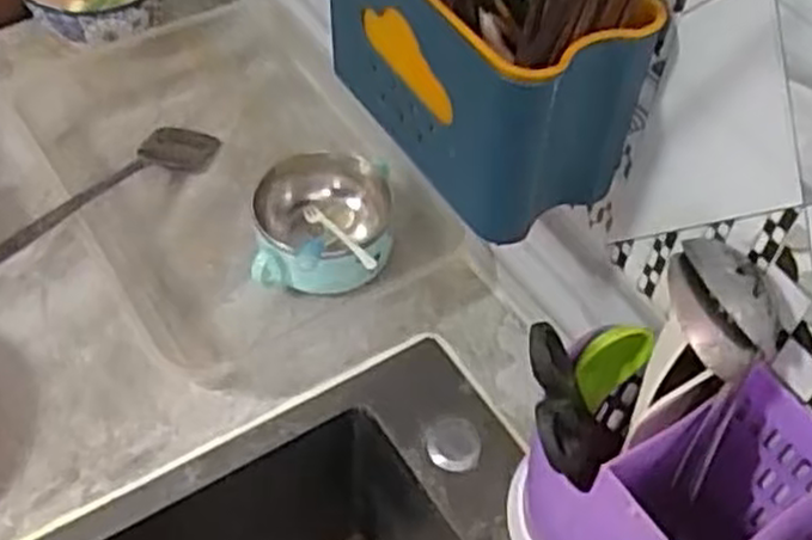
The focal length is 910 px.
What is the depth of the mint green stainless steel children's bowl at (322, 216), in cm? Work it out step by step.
Edges: (322, 152), (322, 296)
True size ≈ 11.6 cm
Size in pixels = 296 - 152 = 144 px
Distance = focal length × true size / size in pixels = 910 × 11.6 / 144 = 73.3 cm
